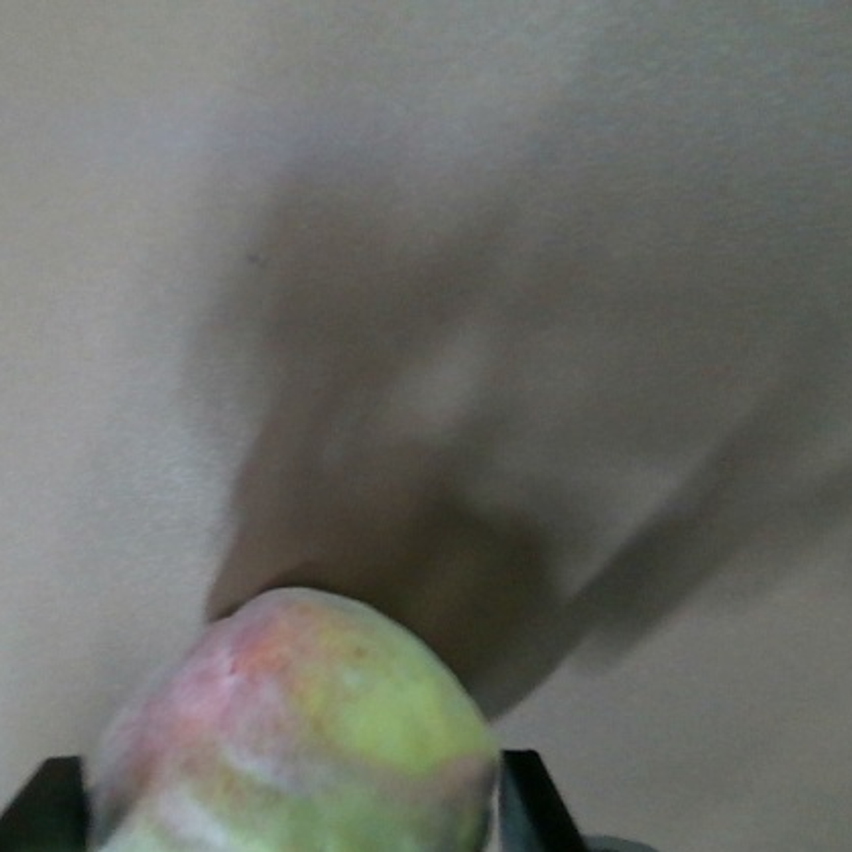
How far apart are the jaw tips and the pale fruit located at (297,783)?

The pale fruit located at (297,783) is located 43 mm from the end effector's fingertips.

